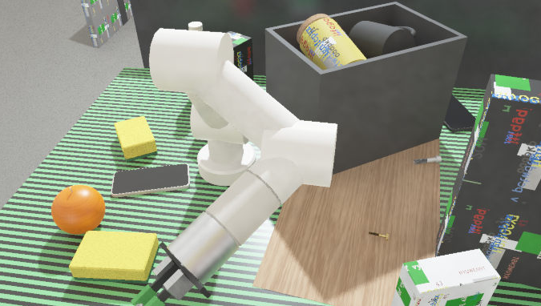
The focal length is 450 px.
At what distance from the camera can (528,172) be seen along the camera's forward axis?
540mm

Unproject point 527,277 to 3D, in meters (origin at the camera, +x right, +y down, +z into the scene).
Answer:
(0.366, 0.177, 0.635)

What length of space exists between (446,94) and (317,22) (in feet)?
0.94

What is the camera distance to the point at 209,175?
0.81m

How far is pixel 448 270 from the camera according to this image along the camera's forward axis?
1.479 ft

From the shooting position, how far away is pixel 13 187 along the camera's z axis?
2.24 metres

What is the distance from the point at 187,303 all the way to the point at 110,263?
0.423 ft

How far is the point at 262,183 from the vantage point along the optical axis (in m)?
0.55

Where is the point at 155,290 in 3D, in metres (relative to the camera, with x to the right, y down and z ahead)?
(-0.141, 0.169, 0.543)

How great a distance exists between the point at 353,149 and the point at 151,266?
410 millimetres

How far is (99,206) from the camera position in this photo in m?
0.71

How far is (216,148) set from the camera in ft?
2.62

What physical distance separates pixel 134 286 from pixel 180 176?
240 mm

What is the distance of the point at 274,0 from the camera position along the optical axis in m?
1.17

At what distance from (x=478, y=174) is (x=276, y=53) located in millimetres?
417

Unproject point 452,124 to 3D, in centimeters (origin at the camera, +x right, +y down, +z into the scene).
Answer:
(38.6, -6.0, 95.8)

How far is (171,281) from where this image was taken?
518 mm
